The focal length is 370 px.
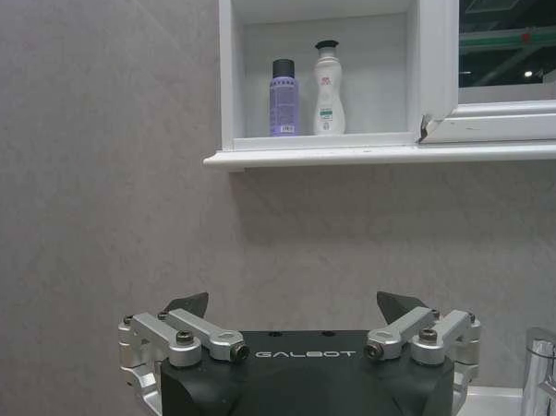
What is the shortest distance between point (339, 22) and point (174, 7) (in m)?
0.291

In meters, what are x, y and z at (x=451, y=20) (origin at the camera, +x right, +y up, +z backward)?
(0.238, 0.258, -0.504)

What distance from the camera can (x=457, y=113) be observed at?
0.500 meters

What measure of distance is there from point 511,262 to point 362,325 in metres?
0.260

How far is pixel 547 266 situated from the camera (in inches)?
22.78

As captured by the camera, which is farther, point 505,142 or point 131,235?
point 131,235

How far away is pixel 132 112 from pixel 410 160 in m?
0.479

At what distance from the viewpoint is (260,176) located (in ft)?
2.050

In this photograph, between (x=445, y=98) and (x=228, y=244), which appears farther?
(x=228, y=244)

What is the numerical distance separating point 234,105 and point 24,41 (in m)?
0.438

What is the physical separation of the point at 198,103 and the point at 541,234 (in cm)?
60.7

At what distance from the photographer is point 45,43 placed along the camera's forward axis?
0.663 metres

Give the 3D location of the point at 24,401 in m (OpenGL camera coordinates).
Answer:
(-0.490, -0.375, -0.684)

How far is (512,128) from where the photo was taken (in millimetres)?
483

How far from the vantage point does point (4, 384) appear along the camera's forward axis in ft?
2.251

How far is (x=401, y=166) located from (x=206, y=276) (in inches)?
15.02

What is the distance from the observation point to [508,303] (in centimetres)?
58.7

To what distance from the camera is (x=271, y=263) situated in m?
0.625

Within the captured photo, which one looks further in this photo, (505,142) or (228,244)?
(228,244)

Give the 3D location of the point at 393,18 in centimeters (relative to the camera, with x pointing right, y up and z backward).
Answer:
(19.3, 31.5, -60.9)

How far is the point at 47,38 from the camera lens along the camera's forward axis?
66.3 centimetres
